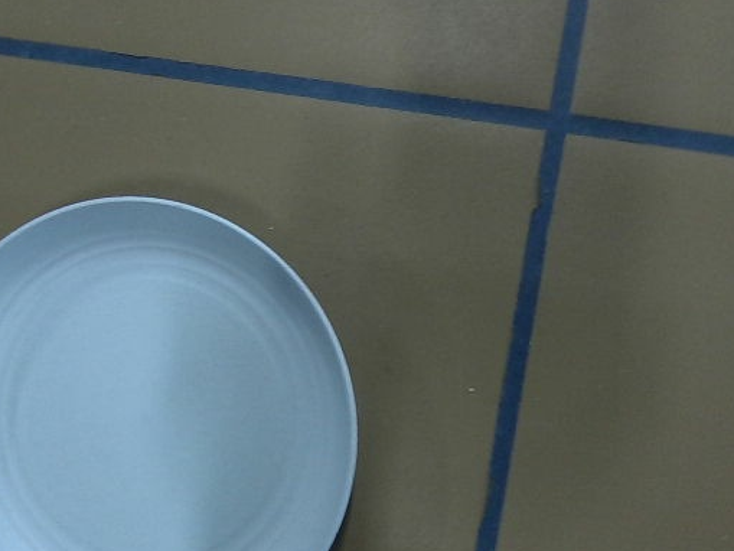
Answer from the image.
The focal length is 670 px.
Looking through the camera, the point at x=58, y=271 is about 0.343 metres away.
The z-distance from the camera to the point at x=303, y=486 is 0.332 metres.
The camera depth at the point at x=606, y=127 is 0.341 metres.
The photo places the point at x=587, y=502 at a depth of 0.332 metres.
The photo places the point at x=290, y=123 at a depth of 0.353 metres.
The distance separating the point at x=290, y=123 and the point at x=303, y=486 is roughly 0.188 metres.
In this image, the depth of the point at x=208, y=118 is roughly 0.356 metres.
